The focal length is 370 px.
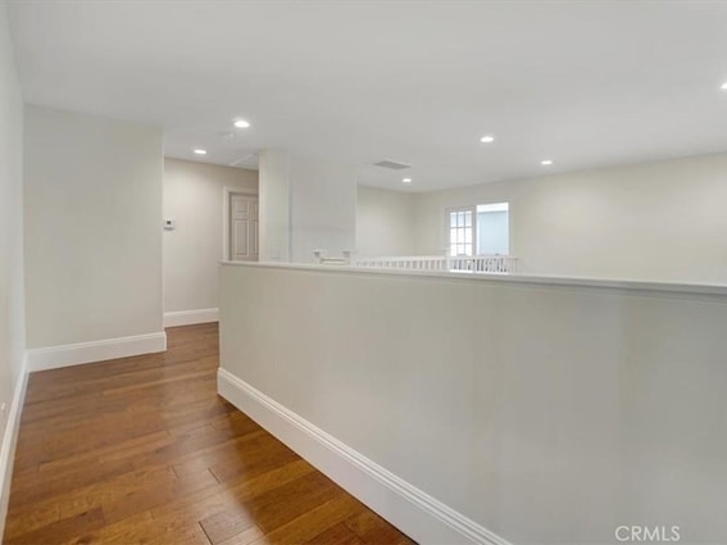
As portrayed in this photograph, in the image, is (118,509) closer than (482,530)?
No

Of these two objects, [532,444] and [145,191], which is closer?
[532,444]

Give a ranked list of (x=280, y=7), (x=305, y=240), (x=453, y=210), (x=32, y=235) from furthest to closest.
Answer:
(x=453, y=210) → (x=305, y=240) → (x=32, y=235) → (x=280, y=7)

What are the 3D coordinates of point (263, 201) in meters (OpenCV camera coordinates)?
(-1.33, -0.95, 5.08)

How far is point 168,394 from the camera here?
9.97 feet

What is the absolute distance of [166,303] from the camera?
18.4 ft

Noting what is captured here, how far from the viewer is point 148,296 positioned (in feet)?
13.7

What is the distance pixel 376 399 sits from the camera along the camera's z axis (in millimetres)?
1666

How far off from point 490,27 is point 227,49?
170 cm

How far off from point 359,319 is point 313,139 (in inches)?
136

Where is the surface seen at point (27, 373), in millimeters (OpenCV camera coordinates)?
(-2987, 904, 3466)

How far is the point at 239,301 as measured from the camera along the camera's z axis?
2.77 metres

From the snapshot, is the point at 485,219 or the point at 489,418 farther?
the point at 485,219

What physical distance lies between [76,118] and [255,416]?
3.42 m

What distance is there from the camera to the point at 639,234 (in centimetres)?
530

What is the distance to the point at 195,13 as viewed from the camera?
2.16 metres

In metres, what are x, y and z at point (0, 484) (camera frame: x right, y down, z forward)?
(-1.51, 0.89, 1.63)

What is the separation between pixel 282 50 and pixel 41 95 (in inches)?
93.9

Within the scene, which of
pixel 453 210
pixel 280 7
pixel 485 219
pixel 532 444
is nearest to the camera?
pixel 532 444

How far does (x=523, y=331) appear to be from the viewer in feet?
3.71

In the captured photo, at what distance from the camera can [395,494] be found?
1549 millimetres

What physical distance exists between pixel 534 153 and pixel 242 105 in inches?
148

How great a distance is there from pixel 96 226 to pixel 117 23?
223 centimetres
